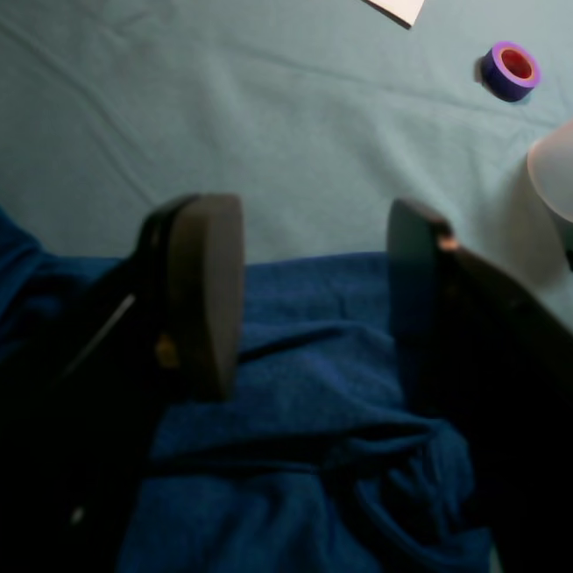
1. If the picture stays fixed, which way must the frame move to put the purple tape roll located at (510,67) in the centre, right or left? Answer in JSON.
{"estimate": "right"}
2. Measuring sideways from the purple tape roll, which edge of the frame, right or left, could a ruler reach only in the longest distance? Answer in JSON.
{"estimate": "left"}
